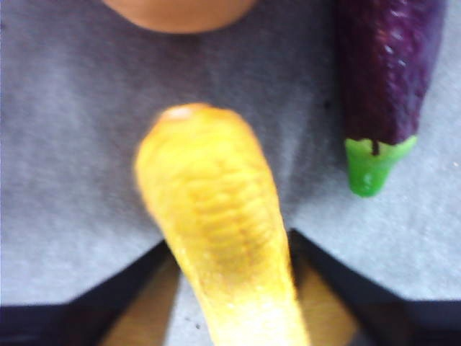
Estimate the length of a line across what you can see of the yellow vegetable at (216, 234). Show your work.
Physical span ~ 3.8 cm
Edge pixels: (171, 249), (280, 213)
Apparent span = sqrt((280 - 171)**2 + (249 - 213)**2) = 115 px
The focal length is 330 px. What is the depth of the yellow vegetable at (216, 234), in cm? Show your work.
Distance = focal length * physical span / apparent span = 330 * 3.8 / 115 = 10.9 cm
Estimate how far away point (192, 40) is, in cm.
12.0
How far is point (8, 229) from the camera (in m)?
0.123
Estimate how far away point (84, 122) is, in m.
0.119
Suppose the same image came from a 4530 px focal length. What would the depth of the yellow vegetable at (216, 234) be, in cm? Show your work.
Distance = focal length * physical span / apparent span = 4530 * 3.8 / 115 = 149.7 cm
